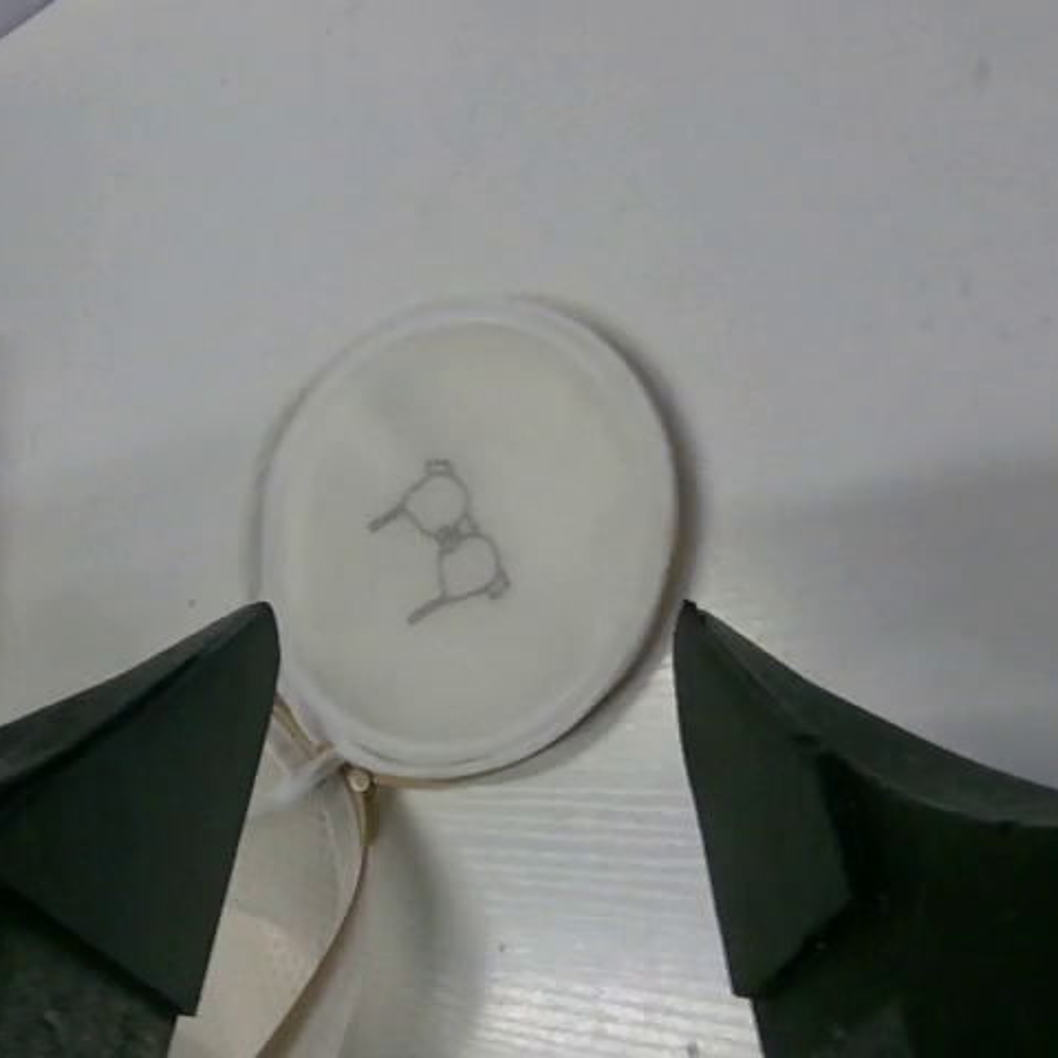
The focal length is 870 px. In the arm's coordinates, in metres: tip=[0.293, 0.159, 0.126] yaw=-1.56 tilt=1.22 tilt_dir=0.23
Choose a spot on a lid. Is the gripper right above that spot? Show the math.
Lid: at (468, 516)
Spot straight below the gripper: (702, 691)
Offset right in the image ≈ -0.077 m
Offset up in the image ≈ 0.063 m
Image right, in the arm's axes = (cos(yaw), sin(yaw)) = (cos(-1.56), sin(-1.56)) = (0.011, -1.000)
Image up, in the arm's axes = (-sin(yaw), cos(yaw)) = (1.000, 0.011)
Move = offset right * image right + offset up * image up = -0.077 * (0.011, -1.000) + 0.063 * (1.000, 0.011) = (0.062, 0.078) m
Goal = tip + move = (0.293, 0.159) + (0.062, 0.078) = (0.355, 0.237) m
Distance to move = sqrt(0.062^2 + 0.078^2) = 0.100 m
Lined up (within 0.02 m)? 0.100 >= 0.02, so no
